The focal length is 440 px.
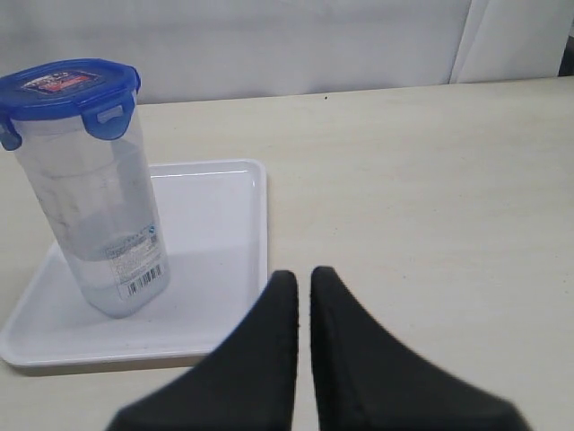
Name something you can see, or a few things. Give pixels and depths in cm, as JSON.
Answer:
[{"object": "small barcode label", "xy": [135, 260], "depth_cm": 33.6}]

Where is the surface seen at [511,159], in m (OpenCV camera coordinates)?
(0.270, -0.046, 0.535)

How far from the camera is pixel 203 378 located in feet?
0.213

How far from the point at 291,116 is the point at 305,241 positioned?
0.290m

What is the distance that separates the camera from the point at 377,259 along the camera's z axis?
1.308 feet

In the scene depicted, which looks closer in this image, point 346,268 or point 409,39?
point 346,268

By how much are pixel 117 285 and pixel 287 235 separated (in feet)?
0.530

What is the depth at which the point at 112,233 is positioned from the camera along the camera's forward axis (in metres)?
0.308

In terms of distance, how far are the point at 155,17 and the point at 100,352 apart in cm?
50.6

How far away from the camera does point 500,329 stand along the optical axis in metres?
0.334

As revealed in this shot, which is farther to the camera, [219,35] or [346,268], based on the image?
[219,35]

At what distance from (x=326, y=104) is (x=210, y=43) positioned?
20.2 centimetres

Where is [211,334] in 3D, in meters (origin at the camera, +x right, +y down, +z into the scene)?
(-0.057, 0.104, 0.337)

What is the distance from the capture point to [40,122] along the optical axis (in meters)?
0.246

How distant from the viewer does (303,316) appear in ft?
1.145

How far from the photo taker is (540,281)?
371mm

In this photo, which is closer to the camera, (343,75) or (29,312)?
(29,312)

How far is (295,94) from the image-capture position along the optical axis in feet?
2.405
